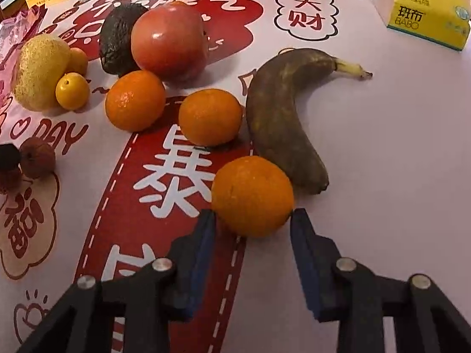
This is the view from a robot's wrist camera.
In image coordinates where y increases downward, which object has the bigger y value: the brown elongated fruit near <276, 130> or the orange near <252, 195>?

The orange

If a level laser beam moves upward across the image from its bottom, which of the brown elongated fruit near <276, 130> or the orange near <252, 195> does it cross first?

The orange

